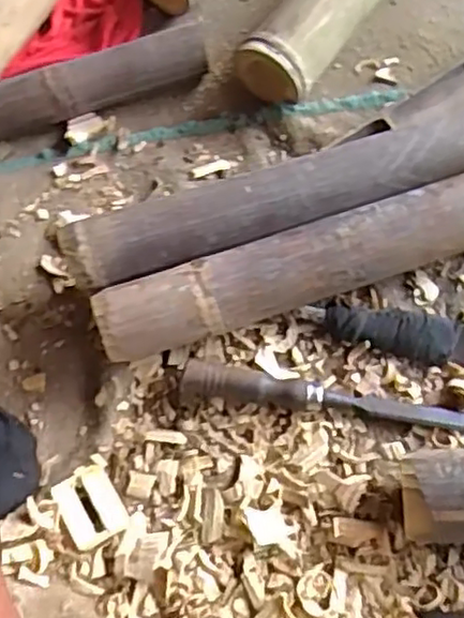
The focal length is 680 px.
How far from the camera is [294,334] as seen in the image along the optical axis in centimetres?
56.0

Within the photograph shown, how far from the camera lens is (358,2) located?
23.95 inches

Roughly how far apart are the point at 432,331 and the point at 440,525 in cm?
15.0

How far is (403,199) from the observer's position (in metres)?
0.537

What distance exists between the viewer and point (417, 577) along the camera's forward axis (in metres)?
0.490

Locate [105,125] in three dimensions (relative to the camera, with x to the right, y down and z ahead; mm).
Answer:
(-118, -173, 636)

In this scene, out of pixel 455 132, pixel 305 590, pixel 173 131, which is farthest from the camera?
pixel 173 131

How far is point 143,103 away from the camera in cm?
65.1

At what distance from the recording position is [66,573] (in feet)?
1.679

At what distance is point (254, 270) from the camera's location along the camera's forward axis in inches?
20.39

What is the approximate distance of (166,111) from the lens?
64.8 cm

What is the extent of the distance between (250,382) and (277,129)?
24.4cm

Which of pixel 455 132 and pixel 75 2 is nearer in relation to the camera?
pixel 455 132

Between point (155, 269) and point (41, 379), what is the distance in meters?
0.134

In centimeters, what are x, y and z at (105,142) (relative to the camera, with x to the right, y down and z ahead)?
(-11.8, -15.6, 63.2)

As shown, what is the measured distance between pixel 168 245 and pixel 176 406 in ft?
0.415

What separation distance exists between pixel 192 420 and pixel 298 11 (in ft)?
1.210

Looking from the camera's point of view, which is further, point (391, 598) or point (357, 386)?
point (357, 386)

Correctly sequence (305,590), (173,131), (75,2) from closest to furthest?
(305,590) → (173,131) → (75,2)

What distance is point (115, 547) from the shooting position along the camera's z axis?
51.2cm

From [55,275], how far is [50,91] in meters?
0.168

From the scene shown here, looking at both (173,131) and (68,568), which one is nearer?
(68,568)

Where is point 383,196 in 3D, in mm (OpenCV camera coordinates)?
(123, -92, 542)
